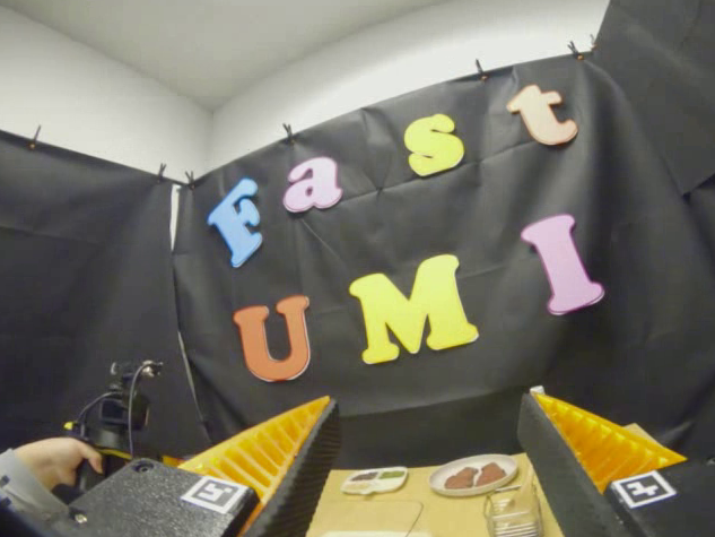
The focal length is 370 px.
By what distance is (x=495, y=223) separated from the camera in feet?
3.282

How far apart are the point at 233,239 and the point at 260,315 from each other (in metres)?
0.362

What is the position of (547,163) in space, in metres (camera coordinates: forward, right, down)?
(0.960, 0.566, -0.362)

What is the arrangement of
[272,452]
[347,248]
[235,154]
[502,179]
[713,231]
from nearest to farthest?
[272,452] < [713,231] < [502,179] < [347,248] < [235,154]

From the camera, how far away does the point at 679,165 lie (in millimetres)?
694

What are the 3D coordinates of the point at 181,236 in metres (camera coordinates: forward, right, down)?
(1.429, -0.757, -0.143)

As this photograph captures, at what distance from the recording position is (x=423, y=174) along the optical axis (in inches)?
44.50

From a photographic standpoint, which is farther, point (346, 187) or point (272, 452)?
point (346, 187)

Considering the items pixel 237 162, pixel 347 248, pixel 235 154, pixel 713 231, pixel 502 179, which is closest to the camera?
pixel 713 231

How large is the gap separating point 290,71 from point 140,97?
44.16 inches

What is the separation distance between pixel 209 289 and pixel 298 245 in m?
0.415

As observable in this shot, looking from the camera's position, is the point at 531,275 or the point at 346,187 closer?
the point at 531,275

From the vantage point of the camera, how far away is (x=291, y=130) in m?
1.409

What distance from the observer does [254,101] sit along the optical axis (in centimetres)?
223.8

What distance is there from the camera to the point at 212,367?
47.67 inches

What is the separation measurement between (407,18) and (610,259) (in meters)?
2.042

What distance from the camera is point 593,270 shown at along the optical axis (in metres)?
0.832

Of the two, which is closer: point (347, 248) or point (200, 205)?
point (347, 248)

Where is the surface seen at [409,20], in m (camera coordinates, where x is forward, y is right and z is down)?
(1.763, 0.250, -1.736)

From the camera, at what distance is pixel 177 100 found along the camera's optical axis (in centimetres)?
226.3

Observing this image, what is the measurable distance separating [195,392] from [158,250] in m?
0.637

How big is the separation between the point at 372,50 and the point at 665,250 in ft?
6.435

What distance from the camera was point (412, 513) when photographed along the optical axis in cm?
55.6
